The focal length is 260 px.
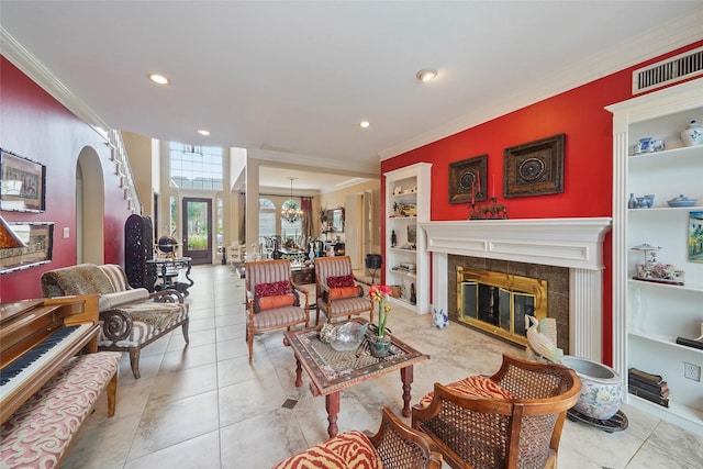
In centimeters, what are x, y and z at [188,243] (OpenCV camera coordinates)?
(-532, 29, 842)

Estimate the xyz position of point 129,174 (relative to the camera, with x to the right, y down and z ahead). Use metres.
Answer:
(-4.48, -1.22, 5.20)

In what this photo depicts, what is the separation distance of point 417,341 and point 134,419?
264cm

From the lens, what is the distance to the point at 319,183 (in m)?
8.98

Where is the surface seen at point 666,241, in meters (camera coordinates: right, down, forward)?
(2.39, 0.05, 1.96)

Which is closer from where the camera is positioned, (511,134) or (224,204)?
(511,134)

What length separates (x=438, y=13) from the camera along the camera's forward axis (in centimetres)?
171

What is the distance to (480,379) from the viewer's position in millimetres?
1620

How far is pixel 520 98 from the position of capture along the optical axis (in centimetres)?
274

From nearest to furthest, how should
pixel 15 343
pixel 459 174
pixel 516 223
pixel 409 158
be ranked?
pixel 15 343 → pixel 516 223 → pixel 459 174 → pixel 409 158

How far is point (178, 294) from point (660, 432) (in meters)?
4.41

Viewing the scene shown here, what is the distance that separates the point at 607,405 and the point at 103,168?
19.9 feet

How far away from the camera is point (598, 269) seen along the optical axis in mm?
2191

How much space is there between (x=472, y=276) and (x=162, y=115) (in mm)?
4541

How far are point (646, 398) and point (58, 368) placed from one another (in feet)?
12.6

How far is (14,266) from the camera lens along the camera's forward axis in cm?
210

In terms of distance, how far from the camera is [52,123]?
8.37 feet

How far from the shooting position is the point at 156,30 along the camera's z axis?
1.86 m

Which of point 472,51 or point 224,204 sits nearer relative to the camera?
point 472,51

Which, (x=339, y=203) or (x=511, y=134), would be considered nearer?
(x=511, y=134)

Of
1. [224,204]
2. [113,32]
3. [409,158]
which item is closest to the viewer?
[113,32]

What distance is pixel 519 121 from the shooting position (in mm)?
2812

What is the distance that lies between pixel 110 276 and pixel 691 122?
210 inches
